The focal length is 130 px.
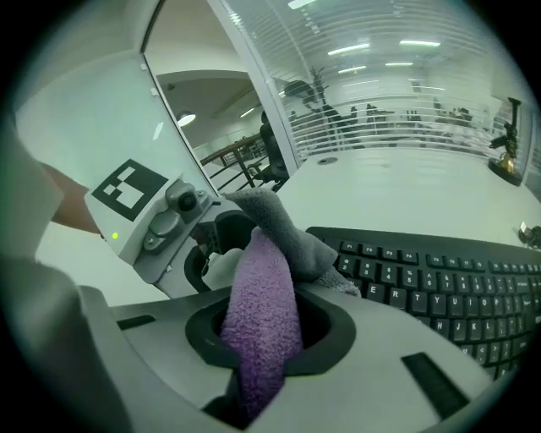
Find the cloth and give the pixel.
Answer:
[265,305]

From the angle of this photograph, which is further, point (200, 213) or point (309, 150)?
point (309, 150)

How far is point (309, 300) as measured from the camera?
0.231 feet

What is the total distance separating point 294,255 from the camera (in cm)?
9.5

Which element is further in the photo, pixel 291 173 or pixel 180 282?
pixel 291 173

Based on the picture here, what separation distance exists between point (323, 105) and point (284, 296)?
558 mm

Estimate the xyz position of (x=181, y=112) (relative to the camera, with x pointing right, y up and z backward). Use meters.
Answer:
(-1.942, 2.235, -1.914)

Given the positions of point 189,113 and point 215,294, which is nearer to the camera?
point 215,294

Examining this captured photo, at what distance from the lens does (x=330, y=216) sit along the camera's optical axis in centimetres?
19.3

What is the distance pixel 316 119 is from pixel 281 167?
840mm

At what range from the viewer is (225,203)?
145 mm

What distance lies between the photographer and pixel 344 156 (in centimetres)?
37.2

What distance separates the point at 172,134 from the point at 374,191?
4.586 feet

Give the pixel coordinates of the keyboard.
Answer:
(439, 271)

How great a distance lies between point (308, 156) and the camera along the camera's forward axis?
50.0 centimetres

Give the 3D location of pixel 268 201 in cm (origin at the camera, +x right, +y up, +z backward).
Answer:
(-0.3, 1.2, -9.2)

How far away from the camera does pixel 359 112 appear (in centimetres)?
30.4

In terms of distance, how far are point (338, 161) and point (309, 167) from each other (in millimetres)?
92

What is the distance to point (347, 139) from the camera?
0.383 metres
